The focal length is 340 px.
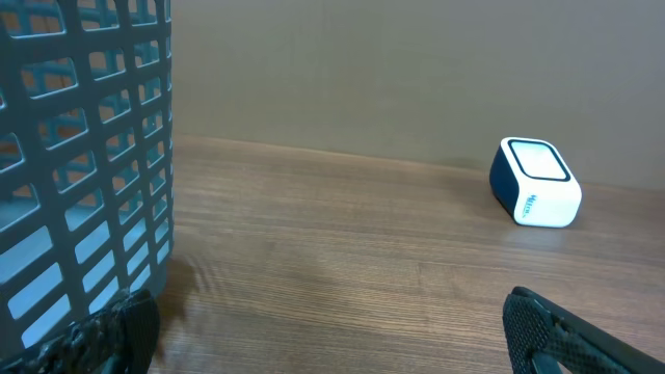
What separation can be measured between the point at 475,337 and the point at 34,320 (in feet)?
1.024

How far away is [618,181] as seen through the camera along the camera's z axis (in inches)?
24.16

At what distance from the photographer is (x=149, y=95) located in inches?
8.58

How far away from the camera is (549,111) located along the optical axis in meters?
0.563

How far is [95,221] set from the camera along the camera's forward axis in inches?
7.29

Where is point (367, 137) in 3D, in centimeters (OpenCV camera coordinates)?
(6.1, -9.0, 61.1)

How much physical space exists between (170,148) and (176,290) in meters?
0.140

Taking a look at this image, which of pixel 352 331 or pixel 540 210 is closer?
pixel 352 331

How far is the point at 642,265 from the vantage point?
41.5 cm

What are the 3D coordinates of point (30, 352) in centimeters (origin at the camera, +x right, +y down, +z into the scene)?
(-5.5, 3.0, 6.0)

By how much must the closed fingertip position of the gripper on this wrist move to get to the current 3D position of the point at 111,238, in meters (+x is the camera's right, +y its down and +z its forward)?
(-0.134, -0.003, 0.109)

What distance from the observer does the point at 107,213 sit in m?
0.195

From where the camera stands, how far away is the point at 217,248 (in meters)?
0.369

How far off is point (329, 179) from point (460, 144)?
0.253m

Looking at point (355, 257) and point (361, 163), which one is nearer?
point (355, 257)

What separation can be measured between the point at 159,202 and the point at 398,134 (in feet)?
1.438

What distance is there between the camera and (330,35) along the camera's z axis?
1.742 ft

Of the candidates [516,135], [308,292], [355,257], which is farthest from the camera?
[516,135]

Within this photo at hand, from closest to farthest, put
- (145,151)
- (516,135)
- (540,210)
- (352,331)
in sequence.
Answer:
(145,151) → (352,331) → (540,210) → (516,135)

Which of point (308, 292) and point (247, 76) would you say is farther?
point (247, 76)

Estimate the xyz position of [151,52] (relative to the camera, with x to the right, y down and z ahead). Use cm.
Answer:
(-11.4, -8.5, 21.0)

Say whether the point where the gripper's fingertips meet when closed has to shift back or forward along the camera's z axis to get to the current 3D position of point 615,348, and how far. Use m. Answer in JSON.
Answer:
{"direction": "back", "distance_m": 0.030}

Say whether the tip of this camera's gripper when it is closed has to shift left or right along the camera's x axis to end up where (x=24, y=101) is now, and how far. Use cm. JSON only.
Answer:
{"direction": "left", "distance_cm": 12.0}

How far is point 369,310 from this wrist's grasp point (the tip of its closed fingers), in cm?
23.8

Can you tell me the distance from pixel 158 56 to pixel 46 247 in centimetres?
13.1

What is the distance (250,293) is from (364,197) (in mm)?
228

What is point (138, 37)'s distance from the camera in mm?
190
